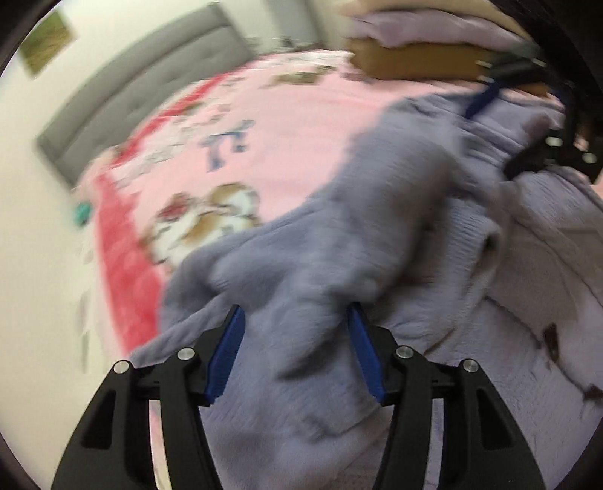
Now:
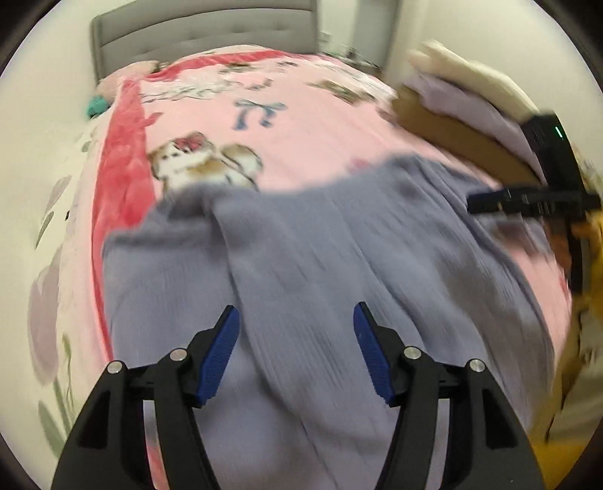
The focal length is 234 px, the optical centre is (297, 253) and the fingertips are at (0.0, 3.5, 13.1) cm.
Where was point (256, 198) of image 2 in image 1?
[253, 239]
